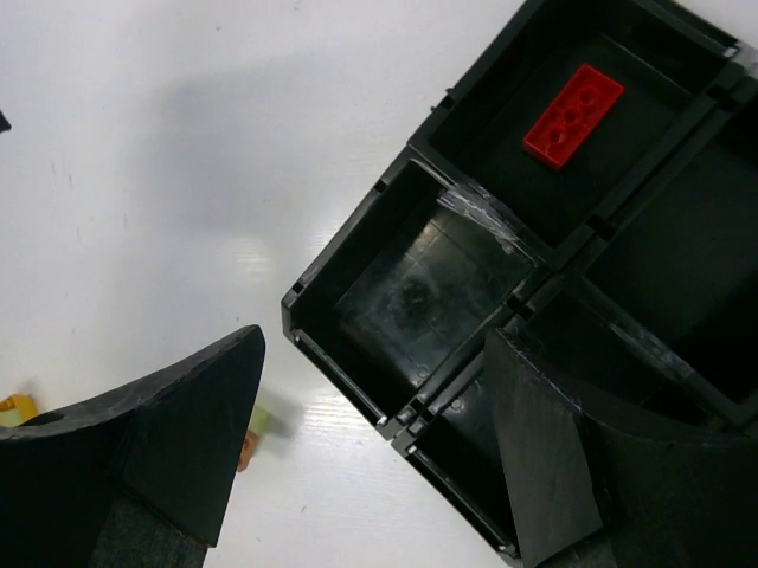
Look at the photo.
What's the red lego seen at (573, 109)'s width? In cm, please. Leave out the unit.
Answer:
3.3
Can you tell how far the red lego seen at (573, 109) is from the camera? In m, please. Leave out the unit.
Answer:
0.309
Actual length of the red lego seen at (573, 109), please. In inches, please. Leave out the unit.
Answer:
2.6
